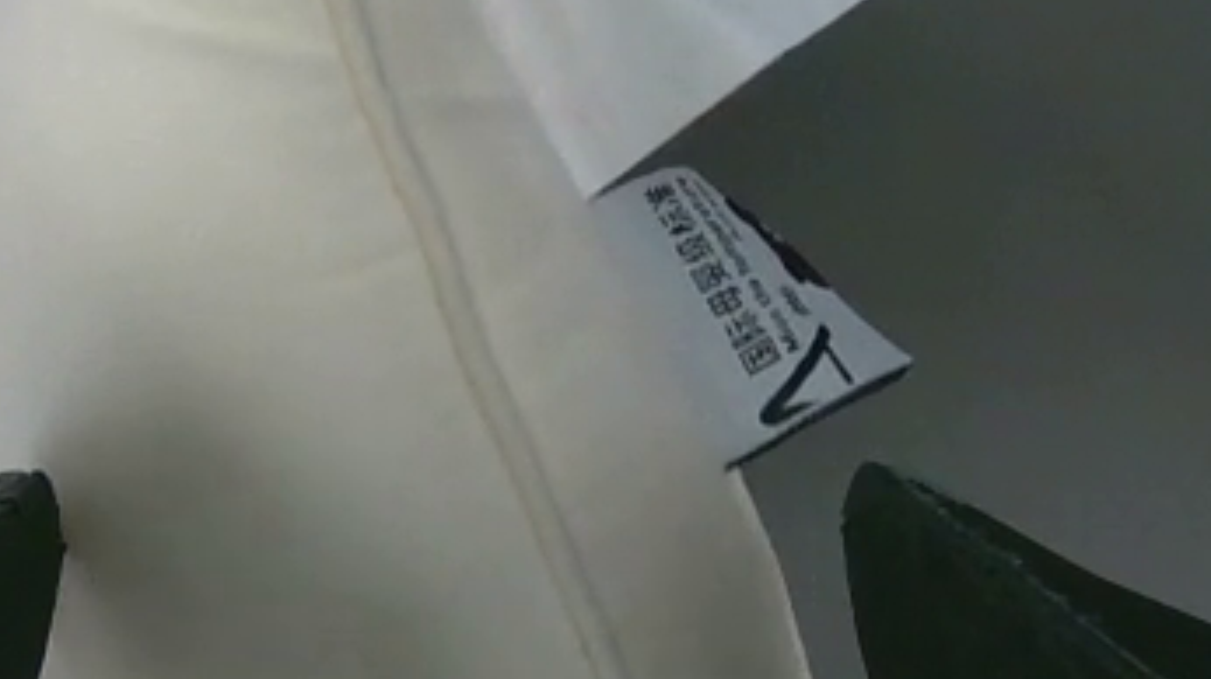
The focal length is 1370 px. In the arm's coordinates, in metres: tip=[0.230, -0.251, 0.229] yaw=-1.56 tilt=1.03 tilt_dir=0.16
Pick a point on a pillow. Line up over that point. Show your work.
Pillow: at (134, 176)
Spot straight below the gripper: (446, 503)
Error right in the picture: about -0.034 m
Error up in the picture: about 0.036 m
Picture right, in the arm's axes = (cos(yaw), sin(yaw)) = (cos(-1.56), sin(-1.56)) = (0.011, -1.000)
Picture up, in the arm's axes = (-sin(yaw), cos(yaw)) = (1.000, 0.011)
Move = error right * picture right + error up * picture up = -0.034 * (0.011, -1.000) + 0.036 * (1.000, 0.011) = (0.036, 0.034) m
New position = tip + move = (0.230, -0.251) + (0.036, 0.034) = (0.266, -0.217) m
Length of the move = sqrt(0.036^2 + 0.034^2) = 0.050 m
Lined up already (within 0.02 m)? 0.050 >= 0.02, so no
